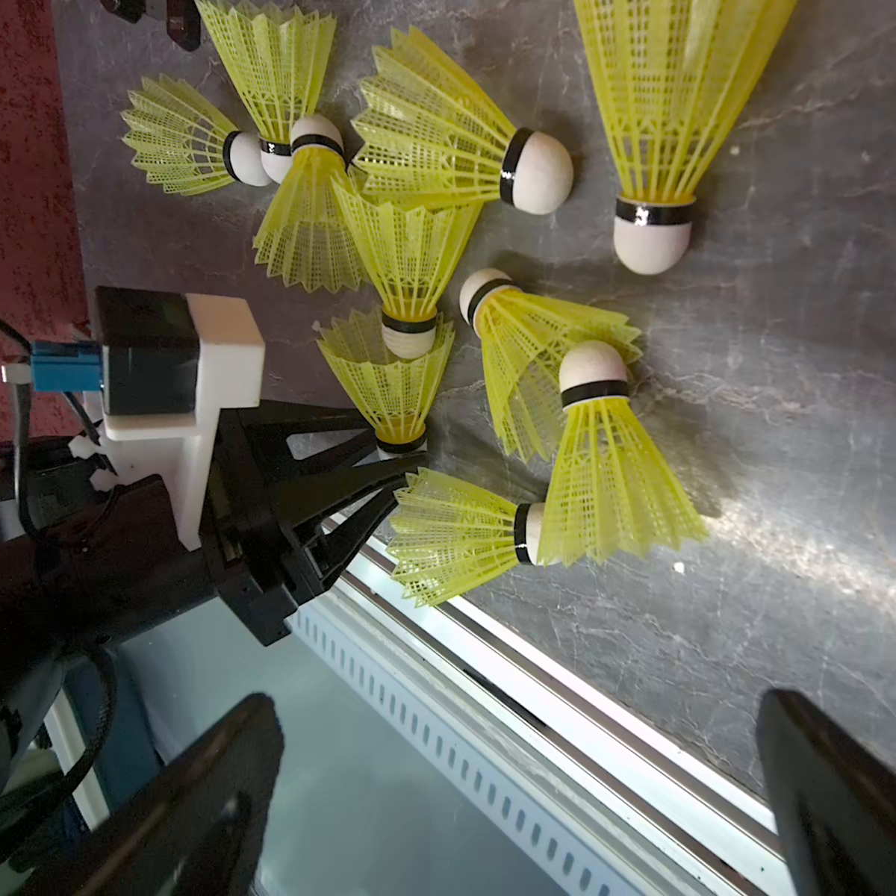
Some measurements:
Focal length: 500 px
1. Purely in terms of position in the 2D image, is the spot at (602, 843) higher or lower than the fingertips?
Lower
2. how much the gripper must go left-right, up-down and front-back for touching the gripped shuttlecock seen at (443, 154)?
Left 3 centimetres, up 9 centimetres, forward 16 centimetres
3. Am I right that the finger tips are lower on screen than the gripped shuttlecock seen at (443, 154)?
Yes
